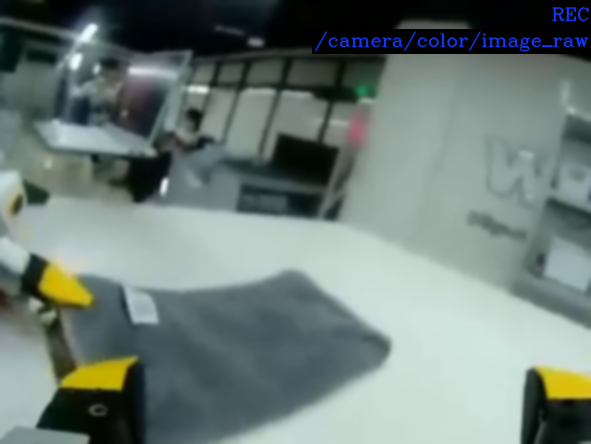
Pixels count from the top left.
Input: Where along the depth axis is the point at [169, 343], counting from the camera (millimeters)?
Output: ~271 millimetres
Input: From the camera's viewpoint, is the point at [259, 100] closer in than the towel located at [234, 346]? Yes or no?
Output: no
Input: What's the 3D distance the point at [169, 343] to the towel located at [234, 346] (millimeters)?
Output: ~62 millimetres
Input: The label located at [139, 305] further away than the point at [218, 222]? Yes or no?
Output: no
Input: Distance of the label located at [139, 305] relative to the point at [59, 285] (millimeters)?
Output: ~90 millimetres
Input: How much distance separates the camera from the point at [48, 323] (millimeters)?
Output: ~247 millimetres
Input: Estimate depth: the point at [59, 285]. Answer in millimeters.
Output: ~219 millimetres
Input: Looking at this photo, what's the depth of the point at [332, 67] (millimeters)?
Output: ~4385 millimetres
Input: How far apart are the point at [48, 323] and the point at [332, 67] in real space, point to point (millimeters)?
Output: ~4787 millimetres
